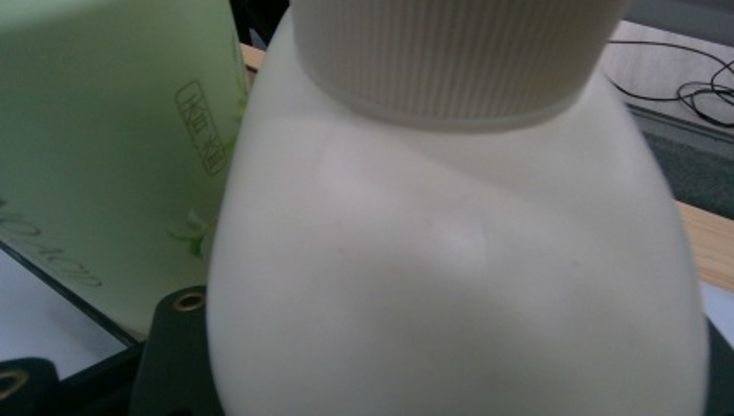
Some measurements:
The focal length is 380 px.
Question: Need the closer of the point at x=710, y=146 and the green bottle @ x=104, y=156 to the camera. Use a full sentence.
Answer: In the comparison between the point at x=710, y=146 and the green bottle @ x=104, y=156, the closer to the camera is the green bottle @ x=104, y=156.

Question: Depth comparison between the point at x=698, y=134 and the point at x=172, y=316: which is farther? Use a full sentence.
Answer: Of the point at x=698, y=134 and the point at x=172, y=316, the more remote from the camera is the point at x=698, y=134.

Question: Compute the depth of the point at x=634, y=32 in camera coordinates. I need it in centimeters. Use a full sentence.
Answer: The point at x=634, y=32 appears at a camera distance of 166.7 cm.

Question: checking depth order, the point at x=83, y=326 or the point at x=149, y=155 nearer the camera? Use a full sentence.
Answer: When the point at x=83, y=326 and the point at x=149, y=155 are compared by distance to the camera, the closer is the point at x=149, y=155.

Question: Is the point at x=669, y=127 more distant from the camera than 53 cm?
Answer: yep

